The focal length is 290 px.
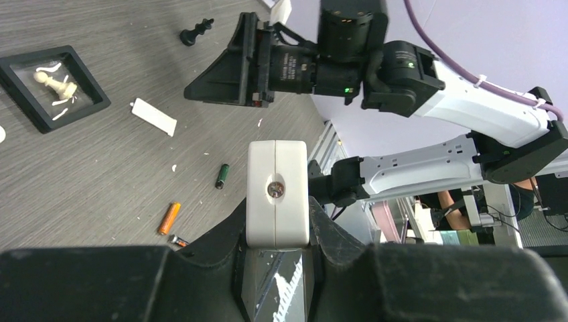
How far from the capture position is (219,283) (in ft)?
0.191

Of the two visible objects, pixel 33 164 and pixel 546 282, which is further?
pixel 33 164

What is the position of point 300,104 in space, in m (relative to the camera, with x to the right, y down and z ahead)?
(0.042, -0.150, 0.757)

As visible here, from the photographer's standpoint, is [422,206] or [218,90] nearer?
[218,90]

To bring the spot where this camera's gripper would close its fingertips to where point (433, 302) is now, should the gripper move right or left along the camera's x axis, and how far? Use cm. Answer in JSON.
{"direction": "right", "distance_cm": 1.9}

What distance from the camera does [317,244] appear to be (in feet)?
0.266

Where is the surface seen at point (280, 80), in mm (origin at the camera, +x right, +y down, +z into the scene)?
(-4, -97, 345)

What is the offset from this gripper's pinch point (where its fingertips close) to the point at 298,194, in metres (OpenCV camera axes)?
(0.008, -0.008, -0.059)

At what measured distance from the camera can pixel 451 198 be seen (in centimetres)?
147.6

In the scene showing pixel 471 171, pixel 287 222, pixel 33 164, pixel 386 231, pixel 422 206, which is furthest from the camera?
pixel 422 206

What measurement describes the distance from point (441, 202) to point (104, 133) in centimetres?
159.7

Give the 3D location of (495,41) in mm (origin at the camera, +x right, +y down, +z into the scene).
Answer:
(473, -270, 641)

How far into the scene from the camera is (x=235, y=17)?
0.602 metres

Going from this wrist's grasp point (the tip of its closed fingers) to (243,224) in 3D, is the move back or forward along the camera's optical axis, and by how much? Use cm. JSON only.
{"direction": "back", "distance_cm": 5.2}

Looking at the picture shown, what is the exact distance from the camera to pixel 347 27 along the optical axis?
0.279 metres

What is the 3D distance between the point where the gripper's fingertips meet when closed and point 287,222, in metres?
0.063

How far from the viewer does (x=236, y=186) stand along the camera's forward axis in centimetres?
48.5

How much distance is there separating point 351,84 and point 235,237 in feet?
0.960

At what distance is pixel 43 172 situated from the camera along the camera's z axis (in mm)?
271

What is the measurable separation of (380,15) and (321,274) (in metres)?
0.279

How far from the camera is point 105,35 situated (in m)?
0.354

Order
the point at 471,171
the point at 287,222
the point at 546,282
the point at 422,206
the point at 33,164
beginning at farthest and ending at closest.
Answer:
the point at 422,206 > the point at 471,171 > the point at 33,164 > the point at 287,222 > the point at 546,282

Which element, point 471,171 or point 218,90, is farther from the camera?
point 471,171

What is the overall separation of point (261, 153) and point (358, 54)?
0.855 ft

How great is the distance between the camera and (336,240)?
0.083 meters

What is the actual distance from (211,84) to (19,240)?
0.763ft

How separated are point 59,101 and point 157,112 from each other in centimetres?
11.4
